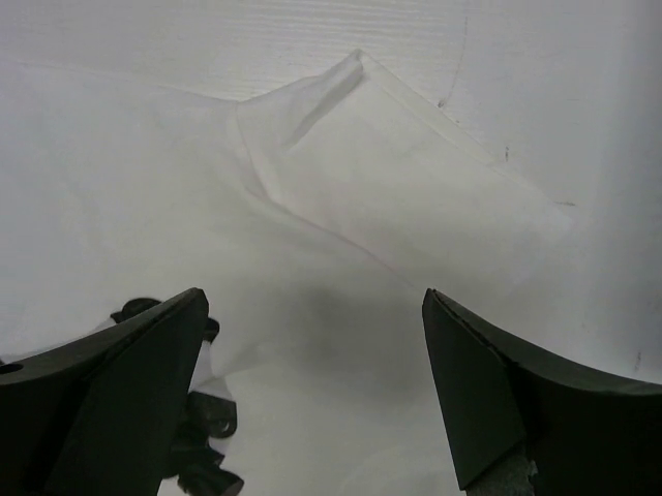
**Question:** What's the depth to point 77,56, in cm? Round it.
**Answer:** 25 cm

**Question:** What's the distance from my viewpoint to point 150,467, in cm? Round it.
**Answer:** 10 cm

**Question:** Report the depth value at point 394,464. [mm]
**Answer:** 271 mm

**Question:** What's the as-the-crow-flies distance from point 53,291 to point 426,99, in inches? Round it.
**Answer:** 11 in

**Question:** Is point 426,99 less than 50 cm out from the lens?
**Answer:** yes

